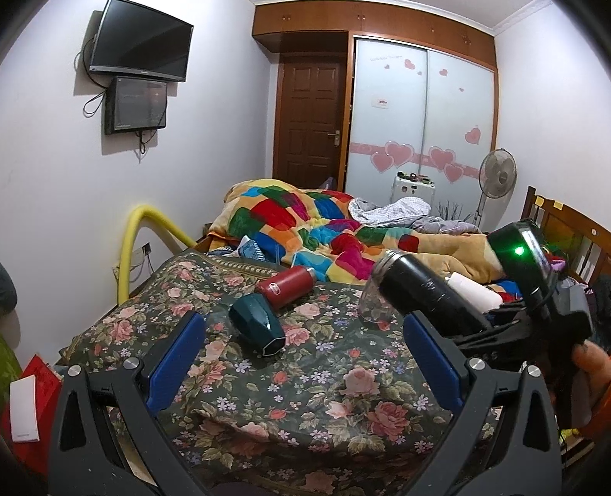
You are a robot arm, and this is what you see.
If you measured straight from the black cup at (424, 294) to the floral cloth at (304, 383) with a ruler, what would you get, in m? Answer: 0.21
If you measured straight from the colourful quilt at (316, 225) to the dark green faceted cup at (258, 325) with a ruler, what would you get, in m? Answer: 0.76
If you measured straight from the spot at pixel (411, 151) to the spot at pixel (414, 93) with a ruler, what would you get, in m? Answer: 0.59
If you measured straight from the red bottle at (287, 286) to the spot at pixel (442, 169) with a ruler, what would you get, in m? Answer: 2.19
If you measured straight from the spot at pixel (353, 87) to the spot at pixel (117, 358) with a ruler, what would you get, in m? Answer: 2.44
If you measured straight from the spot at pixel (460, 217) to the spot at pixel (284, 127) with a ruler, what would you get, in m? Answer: 2.30
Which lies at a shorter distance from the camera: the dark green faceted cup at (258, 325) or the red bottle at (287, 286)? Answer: dark green faceted cup
